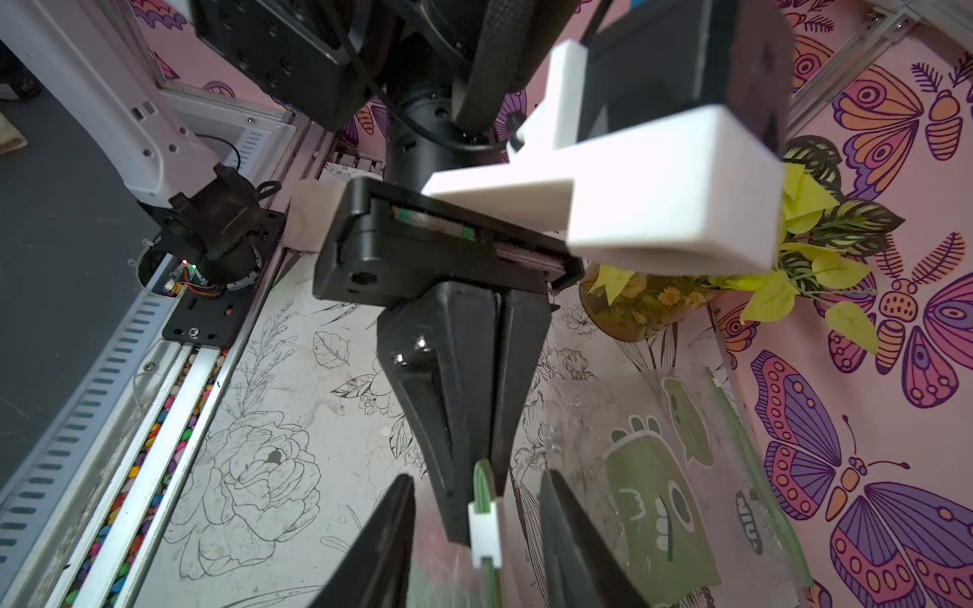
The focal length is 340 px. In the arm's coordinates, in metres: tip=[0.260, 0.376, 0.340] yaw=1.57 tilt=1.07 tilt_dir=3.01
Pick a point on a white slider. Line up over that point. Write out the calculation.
White slider: at (484, 531)
Where the gripper would land: (471, 497)
Gap right in the image ≈ 0.004 m
Gap up in the image ≈ -0.008 m
Image right, in the arm's axes = (cos(yaw), sin(yaw)) = (cos(1.57), sin(1.57)) = (0.001, 1.000)
Image up, in the arm's axes = (-sin(yaw), cos(yaw)) = (-1.000, 0.001)
Move = gap right × image right + gap up × image up = 0.004 × (0.001, 1.000) + (-0.008) × (-1.000, 0.001) = (0.008, 0.004) m
Target = tip + move = (0.260, 0.376) + (0.008, 0.004) = (0.268, 0.380) m
Distance to move = √(0.008² + 0.004²) = 0.009 m
Lined up already (within 0.02 m)? 0.009 < 0.02, so yes
